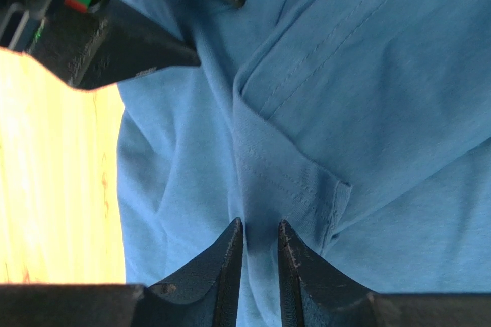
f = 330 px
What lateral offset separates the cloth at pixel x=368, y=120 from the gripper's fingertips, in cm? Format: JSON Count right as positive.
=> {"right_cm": 4.7}
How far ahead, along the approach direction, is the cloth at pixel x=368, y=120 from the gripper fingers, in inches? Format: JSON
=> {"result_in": 1.3}
